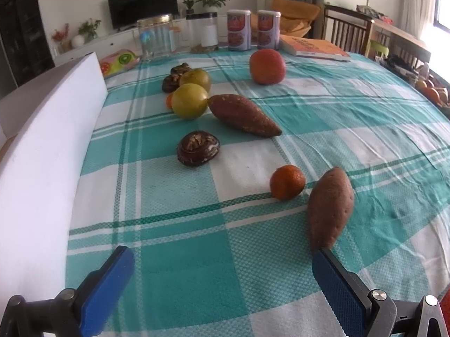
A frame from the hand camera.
With the gripper opened to 10 cm, will the dark mushroom seen at (198, 147) fit between the fingers? True or false?
True.
Based on this photo, what's the distance between the dark mushroom seen at (198, 147) and the book seen at (297, 46), in centimetres? No need to be exact.
50 cm.
Estimate the distance from the camera to the book. Use centimetres. No need to be exact.
48 cm.
